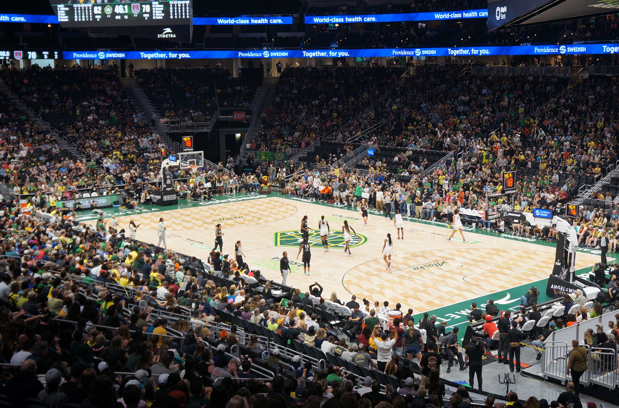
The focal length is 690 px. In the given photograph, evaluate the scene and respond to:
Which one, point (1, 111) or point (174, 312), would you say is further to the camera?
point (1, 111)

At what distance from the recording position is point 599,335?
45.1 feet

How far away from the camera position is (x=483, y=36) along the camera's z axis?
44272mm

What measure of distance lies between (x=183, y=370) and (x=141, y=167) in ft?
111

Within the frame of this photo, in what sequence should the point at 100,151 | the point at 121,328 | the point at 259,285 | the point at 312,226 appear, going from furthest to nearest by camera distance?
the point at 100,151 > the point at 312,226 > the point at 259,285 > the point at 121,328

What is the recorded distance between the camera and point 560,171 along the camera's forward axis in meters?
31.9

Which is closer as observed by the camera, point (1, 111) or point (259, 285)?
point (259, 285)

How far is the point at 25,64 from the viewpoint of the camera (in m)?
51.6

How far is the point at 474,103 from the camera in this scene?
133 ft

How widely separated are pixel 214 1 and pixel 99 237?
3250 cm

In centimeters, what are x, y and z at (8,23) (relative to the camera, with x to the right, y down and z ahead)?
(-2067, -1246, 4931)

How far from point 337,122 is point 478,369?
32.9 m

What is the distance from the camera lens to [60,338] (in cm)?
1030

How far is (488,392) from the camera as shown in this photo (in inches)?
520

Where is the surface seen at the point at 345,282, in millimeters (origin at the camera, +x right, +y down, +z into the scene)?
(1168, 2520, 22285)

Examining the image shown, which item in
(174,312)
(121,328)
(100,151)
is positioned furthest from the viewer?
(100,151)

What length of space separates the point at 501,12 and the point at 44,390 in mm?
18161

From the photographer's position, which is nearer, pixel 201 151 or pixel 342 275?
pixel 342 275

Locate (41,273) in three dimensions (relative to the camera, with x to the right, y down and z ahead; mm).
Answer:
(-6064, 1577, 16281)

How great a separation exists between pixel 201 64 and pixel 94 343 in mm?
48445

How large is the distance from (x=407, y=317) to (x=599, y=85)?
86.7 ft

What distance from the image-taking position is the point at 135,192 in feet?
125

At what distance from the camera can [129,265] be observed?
796 inches
